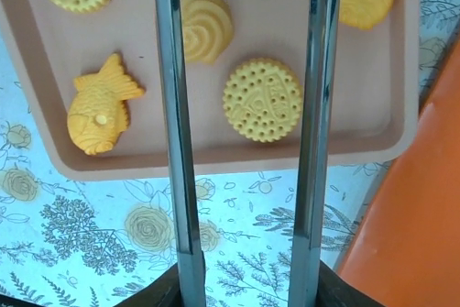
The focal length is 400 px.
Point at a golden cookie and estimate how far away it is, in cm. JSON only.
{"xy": [263, 92], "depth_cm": 22.8}
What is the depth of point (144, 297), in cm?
9.7
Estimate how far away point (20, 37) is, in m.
0.228
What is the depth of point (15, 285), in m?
0.347
